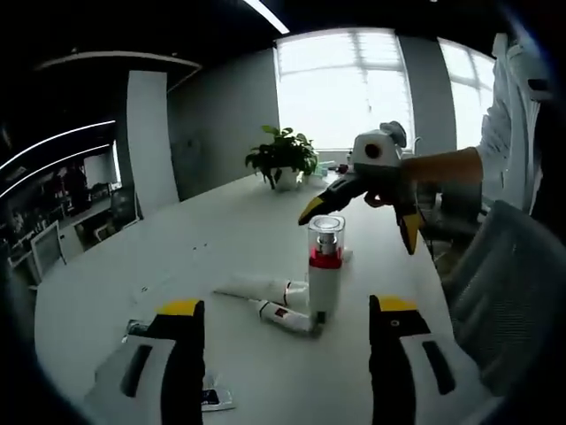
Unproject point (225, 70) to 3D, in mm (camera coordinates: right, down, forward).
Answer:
(-1013, -2329, 2293)

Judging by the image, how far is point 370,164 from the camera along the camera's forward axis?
25.0 cm

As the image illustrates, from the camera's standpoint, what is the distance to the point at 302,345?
8.24 inches

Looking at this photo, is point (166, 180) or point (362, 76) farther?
point (166, 180)

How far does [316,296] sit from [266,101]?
2.692 metres

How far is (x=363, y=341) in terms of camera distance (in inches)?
7.85

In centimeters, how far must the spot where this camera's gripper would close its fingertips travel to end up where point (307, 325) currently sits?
14.8

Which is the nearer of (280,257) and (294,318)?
(294,318)

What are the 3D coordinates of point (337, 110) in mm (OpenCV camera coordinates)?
(640, -1298, 2064)

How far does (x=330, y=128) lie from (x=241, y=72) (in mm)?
1661

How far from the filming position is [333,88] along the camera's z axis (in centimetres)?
196.9

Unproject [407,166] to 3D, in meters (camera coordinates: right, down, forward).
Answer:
(0.182, -0.070, 0.235)

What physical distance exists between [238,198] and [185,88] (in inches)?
132.67

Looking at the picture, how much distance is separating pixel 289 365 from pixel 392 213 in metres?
0.588

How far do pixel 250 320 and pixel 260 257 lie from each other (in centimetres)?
18.5

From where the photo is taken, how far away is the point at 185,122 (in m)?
2.881

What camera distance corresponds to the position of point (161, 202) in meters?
2.428

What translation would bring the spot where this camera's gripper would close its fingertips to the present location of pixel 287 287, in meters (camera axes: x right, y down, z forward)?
(0.004, 0.072, 0.168)

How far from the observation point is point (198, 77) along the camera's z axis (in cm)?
247.6

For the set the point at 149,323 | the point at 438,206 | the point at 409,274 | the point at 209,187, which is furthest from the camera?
the point at 209,187

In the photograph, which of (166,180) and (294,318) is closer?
(294,318)

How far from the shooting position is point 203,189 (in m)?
3.222

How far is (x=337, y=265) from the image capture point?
0.634 feet

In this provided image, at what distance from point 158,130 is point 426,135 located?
12.113ft

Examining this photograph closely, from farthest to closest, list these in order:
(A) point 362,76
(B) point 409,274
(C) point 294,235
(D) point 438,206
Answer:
(A) point 362,76
(D) point 438,206
(C) point 294,235
(B) point 409,274

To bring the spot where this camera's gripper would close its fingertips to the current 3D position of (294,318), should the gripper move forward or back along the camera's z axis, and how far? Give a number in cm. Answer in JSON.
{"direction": "forward", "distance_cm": 10.8}

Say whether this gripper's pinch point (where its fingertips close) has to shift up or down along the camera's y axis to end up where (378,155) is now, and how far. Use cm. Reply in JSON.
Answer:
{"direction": "up", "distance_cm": 13.1}
